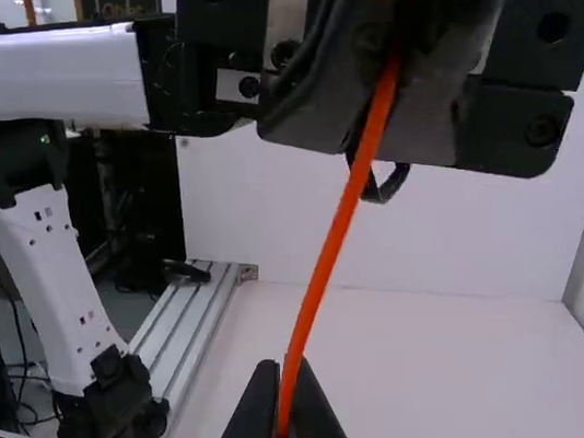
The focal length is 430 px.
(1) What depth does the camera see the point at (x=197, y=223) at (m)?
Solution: That's 0.885 m.
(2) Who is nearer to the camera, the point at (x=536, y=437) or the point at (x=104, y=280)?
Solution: The point at (x=536, y=437) is in front.
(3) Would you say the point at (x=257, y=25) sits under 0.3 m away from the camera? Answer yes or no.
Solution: Yes.
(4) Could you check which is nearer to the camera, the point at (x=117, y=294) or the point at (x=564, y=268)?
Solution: It's the point at (x=564, y=268).
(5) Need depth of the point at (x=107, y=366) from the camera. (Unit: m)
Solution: Maybe 0.413 m.
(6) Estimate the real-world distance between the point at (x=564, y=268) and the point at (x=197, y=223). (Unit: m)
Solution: They're about 0.732 m apart.
